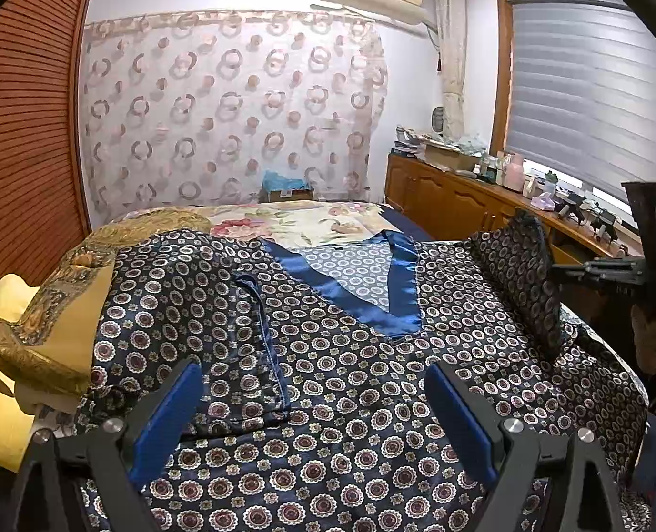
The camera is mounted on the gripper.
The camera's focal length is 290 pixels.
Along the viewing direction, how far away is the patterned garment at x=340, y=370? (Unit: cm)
I'd estimate 23.0 centimetres.
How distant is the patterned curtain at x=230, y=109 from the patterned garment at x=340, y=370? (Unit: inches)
I'd say 78.1 inches.
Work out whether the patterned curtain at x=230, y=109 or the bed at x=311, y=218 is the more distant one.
The patterned curtain sits farther back.
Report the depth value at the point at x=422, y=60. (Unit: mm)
About 1930 millimetres from the camera.
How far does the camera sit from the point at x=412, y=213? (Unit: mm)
Depth: 2119 millimetres.
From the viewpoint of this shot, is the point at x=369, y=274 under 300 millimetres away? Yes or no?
No
